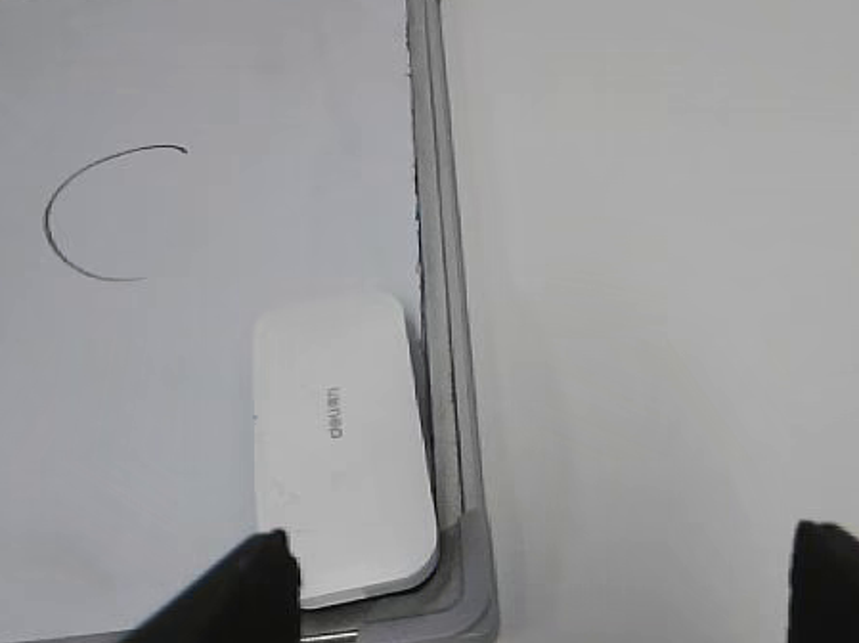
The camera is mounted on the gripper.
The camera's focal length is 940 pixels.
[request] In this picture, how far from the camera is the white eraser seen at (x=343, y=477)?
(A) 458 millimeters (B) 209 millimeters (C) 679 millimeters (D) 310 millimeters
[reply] D
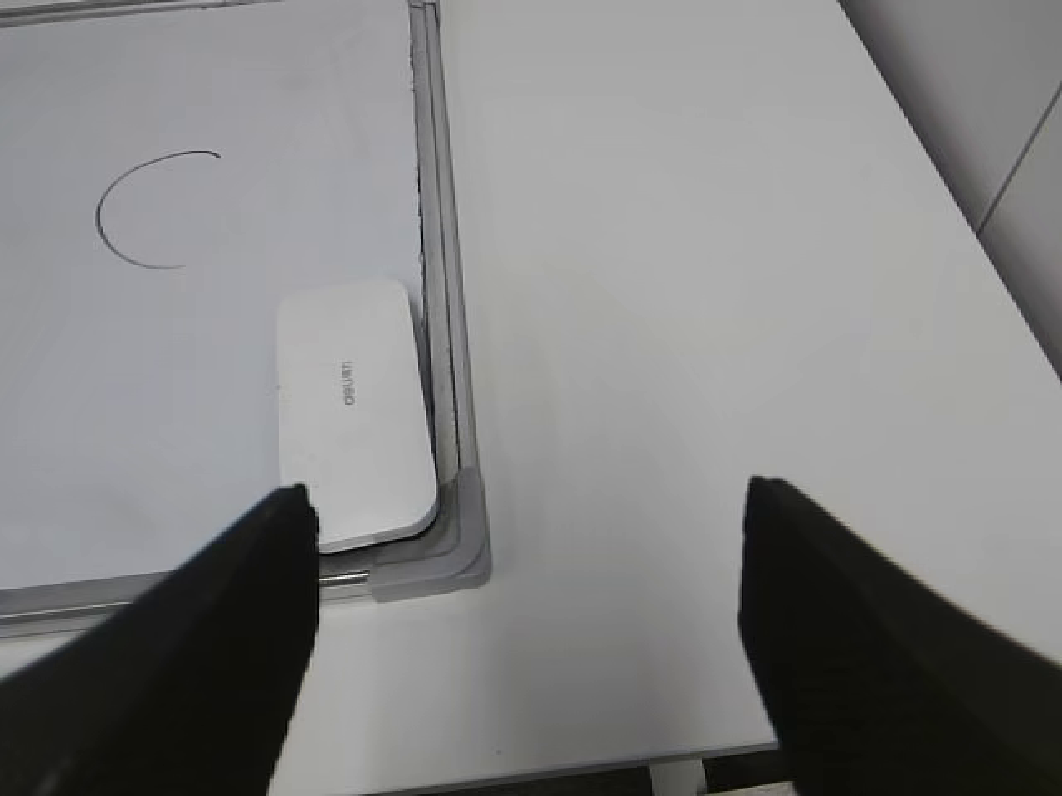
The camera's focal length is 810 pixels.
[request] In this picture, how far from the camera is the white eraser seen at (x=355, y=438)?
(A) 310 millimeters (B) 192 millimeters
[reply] A
